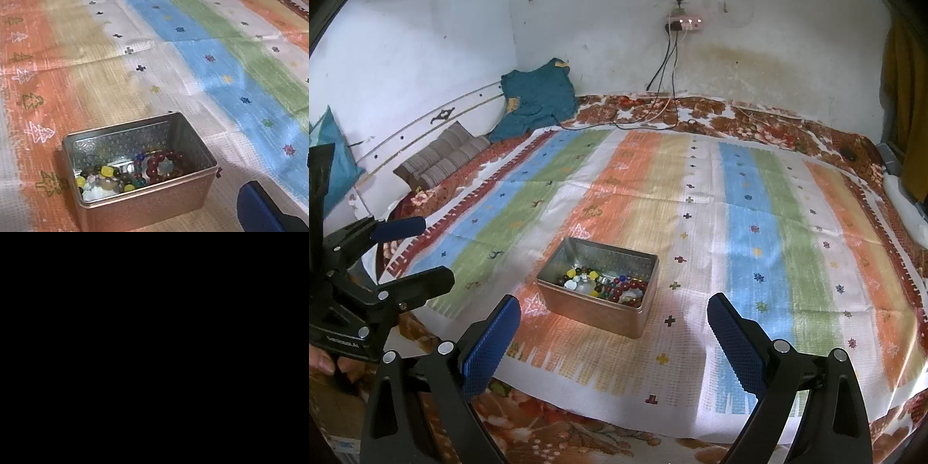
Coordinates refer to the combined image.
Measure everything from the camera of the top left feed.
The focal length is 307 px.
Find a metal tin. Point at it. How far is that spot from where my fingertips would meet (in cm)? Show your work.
Where the fingertips would meet: at (112, 180), depth ~ 13.1 cm
Metal tin: at (148, 210), depth ~ 28.5 cm
Forward = object depth - fingertip depth = 28.5 - 13.1 = 15.4 cm
Right of the fingertips ~ 3.5 cm
Down from the fingertips ~ 7.3 cm
Distance = sqrt(forward**2 + right**2 + down**2) = sqrt(15.4**2 + 3.5**2 + 7.3**2) = 17.4 cm
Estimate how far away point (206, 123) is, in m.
0.42
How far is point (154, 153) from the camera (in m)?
0.37
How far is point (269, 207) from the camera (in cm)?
8.7
